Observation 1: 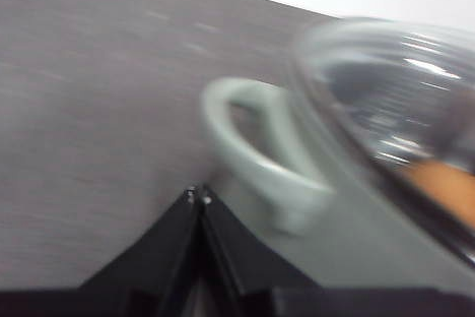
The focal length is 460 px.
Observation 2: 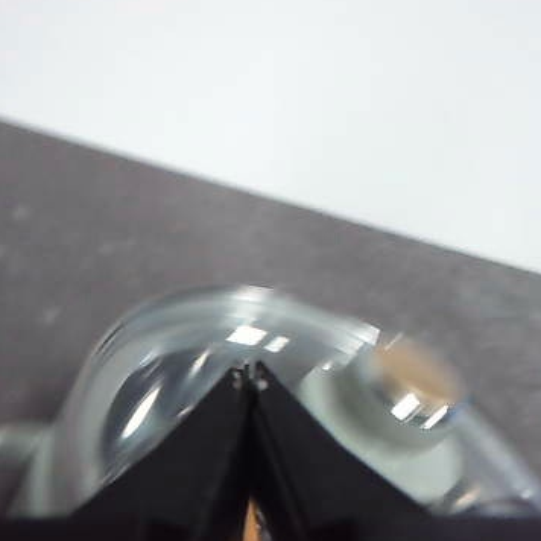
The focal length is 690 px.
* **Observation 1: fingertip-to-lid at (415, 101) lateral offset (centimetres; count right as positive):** 14.3
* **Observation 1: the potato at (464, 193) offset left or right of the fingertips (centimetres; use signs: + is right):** 17.1
